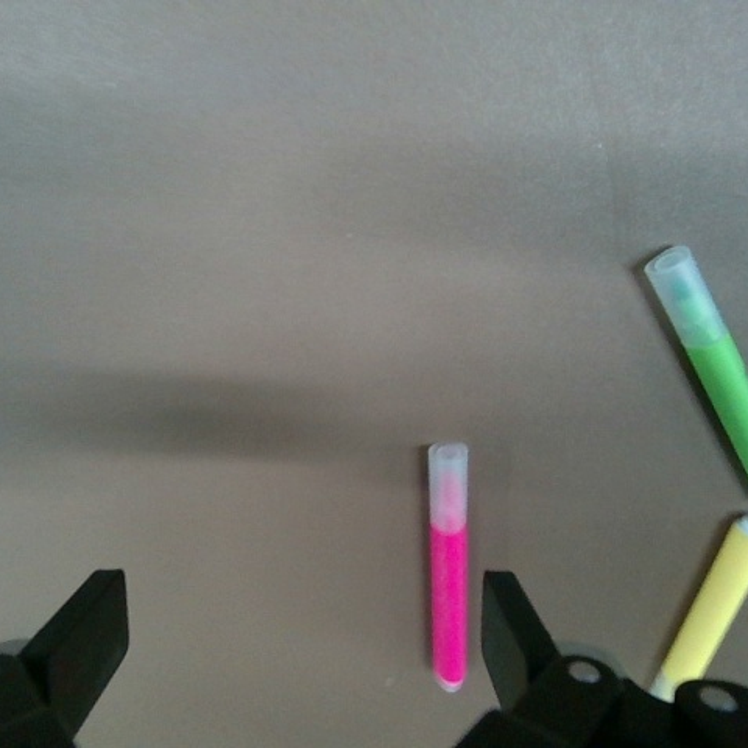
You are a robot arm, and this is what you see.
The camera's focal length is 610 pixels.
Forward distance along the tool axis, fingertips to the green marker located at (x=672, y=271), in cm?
~5 cm

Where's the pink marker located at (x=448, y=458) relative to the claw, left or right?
Right

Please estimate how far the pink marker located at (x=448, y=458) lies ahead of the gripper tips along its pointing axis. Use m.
~0.08 m

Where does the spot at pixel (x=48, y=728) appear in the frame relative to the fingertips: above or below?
Below

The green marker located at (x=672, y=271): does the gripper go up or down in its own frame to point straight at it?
Up

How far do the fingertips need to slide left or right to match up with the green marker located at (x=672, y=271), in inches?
Right: 5 in

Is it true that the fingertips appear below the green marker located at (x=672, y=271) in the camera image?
Yes

